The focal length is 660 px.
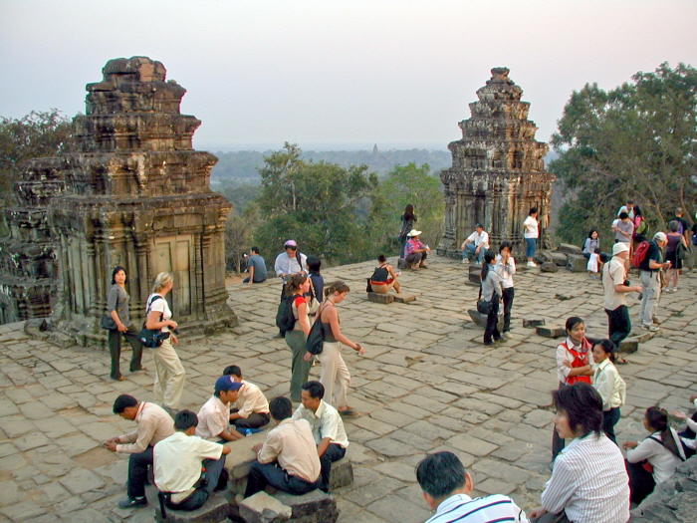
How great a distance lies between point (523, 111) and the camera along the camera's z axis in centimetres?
1584

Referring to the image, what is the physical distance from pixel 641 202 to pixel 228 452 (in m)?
21.4

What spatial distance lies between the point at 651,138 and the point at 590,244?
1084 cm

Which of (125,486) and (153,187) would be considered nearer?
(125,486)

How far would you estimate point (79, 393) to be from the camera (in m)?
7.76

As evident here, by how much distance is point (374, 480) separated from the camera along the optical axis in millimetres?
5605

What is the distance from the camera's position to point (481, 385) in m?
7.95

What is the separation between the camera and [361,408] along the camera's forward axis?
7230 millimetres

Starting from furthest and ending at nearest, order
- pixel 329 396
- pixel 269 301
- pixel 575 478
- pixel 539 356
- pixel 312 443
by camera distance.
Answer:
pixel 269 301 → pixel 539 356 → pixel 329 396 → pixel 312 443 → pixel 575 478

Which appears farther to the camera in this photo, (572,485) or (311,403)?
(311,403)

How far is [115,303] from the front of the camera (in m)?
8.07

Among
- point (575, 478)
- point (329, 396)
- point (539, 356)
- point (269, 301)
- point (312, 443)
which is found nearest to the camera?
point (575, 478)

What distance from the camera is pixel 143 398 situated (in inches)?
298

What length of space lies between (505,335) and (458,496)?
696 cm

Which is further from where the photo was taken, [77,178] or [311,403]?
[77,178]

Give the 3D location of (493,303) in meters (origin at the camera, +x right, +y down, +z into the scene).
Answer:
(2.00, 0.58, 9.09)

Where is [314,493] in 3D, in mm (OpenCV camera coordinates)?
(-252, 1703, 4844)

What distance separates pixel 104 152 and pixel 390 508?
6625mm

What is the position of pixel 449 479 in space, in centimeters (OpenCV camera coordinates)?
(48, 103, 311)

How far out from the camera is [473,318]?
10.5 metres

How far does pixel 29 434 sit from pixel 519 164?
1216 centimetres

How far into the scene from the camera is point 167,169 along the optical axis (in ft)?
31.6

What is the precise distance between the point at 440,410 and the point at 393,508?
84.8 inches
